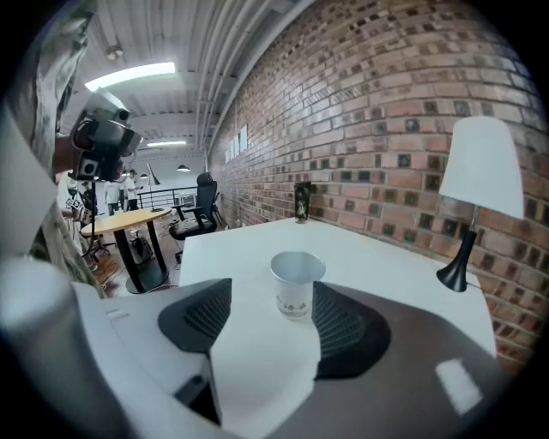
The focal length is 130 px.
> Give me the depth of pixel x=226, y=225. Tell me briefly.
That's 2.90 meters.
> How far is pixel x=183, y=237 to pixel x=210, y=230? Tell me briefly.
About 0.35 meters, straight-line.
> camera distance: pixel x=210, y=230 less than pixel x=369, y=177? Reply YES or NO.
NO
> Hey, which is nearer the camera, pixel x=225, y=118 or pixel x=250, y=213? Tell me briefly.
pixel x=250, y=213
